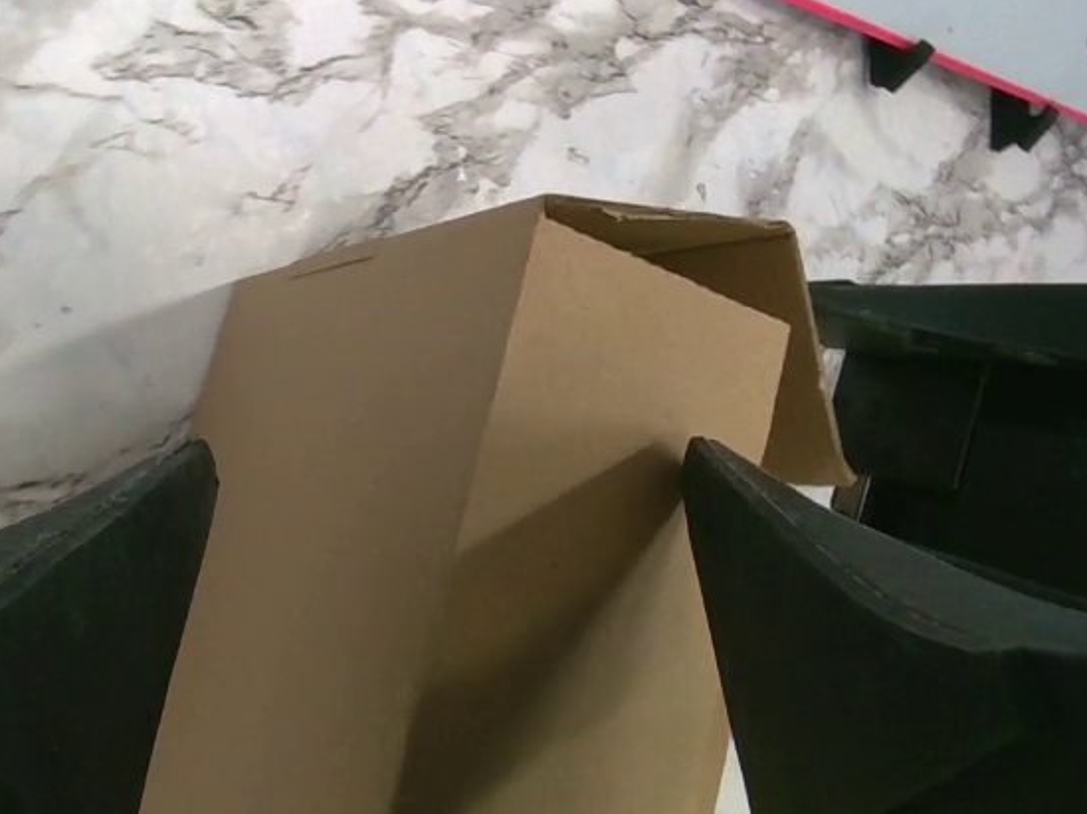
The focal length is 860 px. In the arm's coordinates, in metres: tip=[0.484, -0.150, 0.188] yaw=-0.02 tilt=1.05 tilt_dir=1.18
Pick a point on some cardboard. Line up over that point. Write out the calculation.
Cardboard: at (446, 656)
Where the gripper would land: (445, 457)
Error right in the image ≈ -0.008 m
Error up in the image ≈ -0.029 m
Image right, in the arm's axes = (cos(yaw), sin(yaw)) = (cos(-0.02), sin(-0.02)) = (1.000, -0.020)
Image up, in the arm's axes = (-sin(yaw), cos(yaw)) = (0.020, 1.000)
Move = error right × image right + error up × image up = -0.008 × (1.000, -0.020) + (-0.029) × (0.020, 1.000) = (-0.009, -0.029) m
Goal = tip + move = (0.484, -0.150) + (-0.009, -0.029) = (0.475, -0.179) m
Distance to move = √((-0.009)² + (-0.029)²) = 0.030 m
Lined up before the move (within 0.02 m)? 0.030 ≥ 0.02, so no
